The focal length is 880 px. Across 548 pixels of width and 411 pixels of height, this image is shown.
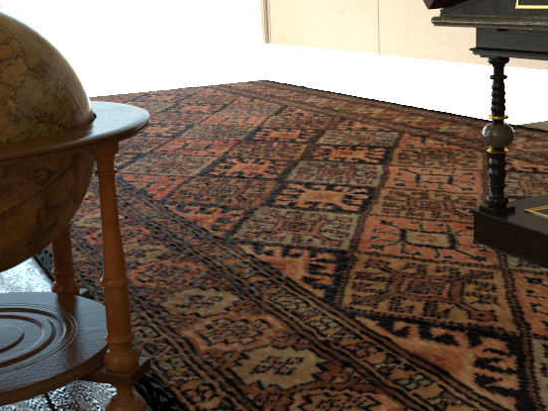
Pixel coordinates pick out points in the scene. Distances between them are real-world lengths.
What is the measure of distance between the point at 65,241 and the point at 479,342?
5.42 feet

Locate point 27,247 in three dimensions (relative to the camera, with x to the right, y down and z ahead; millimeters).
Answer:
(-771, 129, 2739)

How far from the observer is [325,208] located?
5.37 meters

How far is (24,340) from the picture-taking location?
3.03 metres

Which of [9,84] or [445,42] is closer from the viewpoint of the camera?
[9,84]

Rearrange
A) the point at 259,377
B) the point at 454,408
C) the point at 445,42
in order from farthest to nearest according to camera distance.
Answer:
1. the point at 445,42
2. the point at 259,377
3. the point at 454,408

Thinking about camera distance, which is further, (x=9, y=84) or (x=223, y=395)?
(x=223, y=395)

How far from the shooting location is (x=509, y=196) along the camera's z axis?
5.45 m

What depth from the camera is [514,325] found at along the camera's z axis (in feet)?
11.5

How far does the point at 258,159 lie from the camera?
6904mm

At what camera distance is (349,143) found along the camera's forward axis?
7419 millimetres

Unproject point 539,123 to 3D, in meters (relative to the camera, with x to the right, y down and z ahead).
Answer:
(2.45, -0.76, 8.11)

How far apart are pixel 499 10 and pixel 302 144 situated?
362 cm

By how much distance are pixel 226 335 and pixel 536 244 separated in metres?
1.60

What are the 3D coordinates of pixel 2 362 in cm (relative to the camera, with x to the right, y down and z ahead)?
(-87, 51, 284)

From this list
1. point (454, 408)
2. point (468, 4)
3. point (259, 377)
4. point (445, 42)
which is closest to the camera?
point (454, 408)

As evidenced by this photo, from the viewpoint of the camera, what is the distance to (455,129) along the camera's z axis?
25.8 feet

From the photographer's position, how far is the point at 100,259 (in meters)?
4.56

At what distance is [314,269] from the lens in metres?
4.25

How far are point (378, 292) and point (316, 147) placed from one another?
3514 millimetres

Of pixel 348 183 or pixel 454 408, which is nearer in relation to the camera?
pixel 454 408

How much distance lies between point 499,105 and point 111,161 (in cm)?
234

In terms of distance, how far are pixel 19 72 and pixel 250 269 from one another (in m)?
1.97
